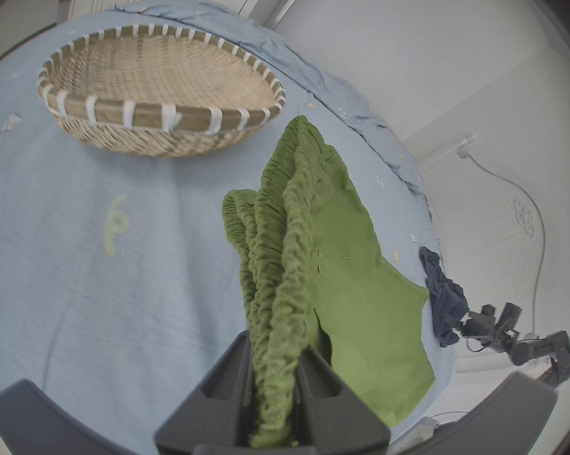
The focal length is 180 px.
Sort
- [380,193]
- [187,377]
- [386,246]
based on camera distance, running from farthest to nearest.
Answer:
[380,193] → [386,246] → [187,377]

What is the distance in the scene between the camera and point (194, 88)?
21.1 cm

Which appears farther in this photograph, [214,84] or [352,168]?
[352,168]

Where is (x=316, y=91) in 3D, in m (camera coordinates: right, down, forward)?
(0.114, -0.459, 0.518)

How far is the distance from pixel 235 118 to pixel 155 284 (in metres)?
0.15

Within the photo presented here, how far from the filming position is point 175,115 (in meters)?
0.09

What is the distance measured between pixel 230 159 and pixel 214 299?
160mm

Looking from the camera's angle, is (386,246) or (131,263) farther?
(386,246)

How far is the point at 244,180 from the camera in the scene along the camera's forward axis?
0.673 feet

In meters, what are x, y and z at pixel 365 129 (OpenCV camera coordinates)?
(0.311, -0.376, 0.610)

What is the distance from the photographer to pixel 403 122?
4.575 feet

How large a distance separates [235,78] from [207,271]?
0.28m

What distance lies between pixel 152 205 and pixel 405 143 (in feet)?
6.83

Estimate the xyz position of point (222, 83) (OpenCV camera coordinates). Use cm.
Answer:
(-9.2, -22.8, 22.6)

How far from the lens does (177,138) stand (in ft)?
0.36

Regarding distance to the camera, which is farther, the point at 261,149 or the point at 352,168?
the point at 352,168

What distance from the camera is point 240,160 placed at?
21.5cm

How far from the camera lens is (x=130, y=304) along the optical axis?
0.10 meters

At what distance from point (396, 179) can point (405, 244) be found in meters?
0.38

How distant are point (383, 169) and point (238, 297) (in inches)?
27.08

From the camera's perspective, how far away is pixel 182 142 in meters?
0.12

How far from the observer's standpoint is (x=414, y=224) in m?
0.63

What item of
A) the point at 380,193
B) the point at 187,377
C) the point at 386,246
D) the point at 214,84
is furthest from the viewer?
the point at 380,193
